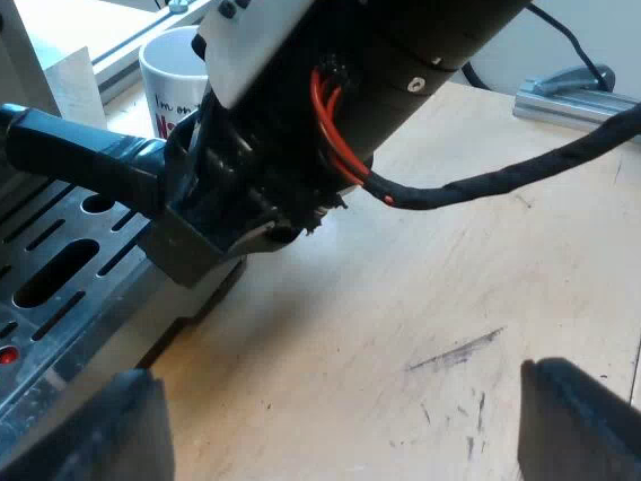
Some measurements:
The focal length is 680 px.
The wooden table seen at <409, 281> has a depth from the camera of 44 cm.
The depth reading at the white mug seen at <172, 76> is 45 cm.
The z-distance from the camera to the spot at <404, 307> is 43 cm.
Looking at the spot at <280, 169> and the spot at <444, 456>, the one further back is the spot at <444, 456>.
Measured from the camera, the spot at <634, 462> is 8 cm away.
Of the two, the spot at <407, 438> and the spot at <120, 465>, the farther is the spot at <407, 438>.
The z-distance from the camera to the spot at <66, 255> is 38 cm.
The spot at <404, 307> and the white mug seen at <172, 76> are 21 cm apart.
